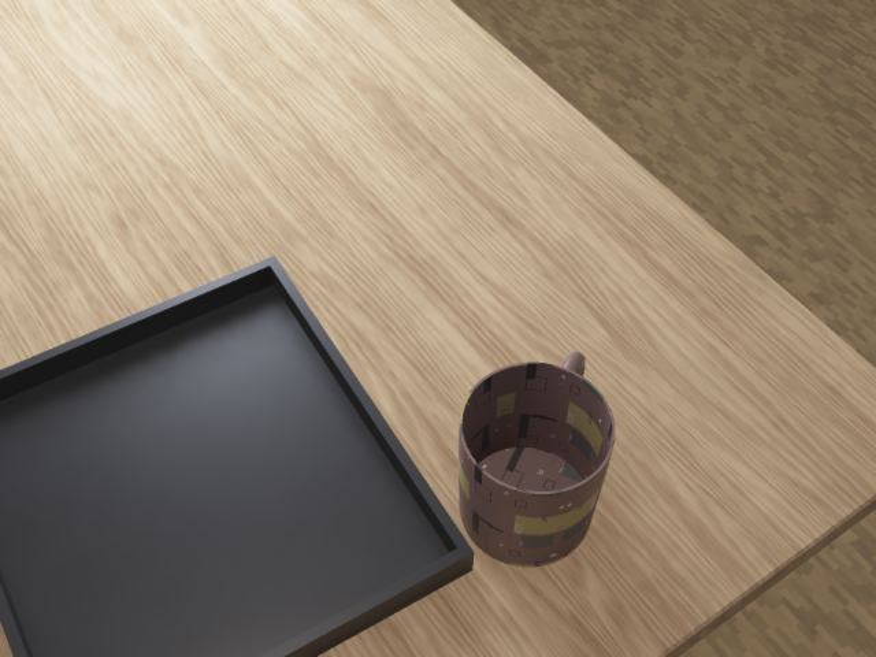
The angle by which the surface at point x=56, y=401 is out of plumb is 90 degrees.
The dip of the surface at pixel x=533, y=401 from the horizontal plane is 89 degrees.
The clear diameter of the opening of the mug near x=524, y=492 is 8.3 cm.
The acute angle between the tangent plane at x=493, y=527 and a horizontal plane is 88 degrees.
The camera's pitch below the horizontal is 52 degrees.
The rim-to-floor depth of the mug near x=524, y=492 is 8.7 cm.
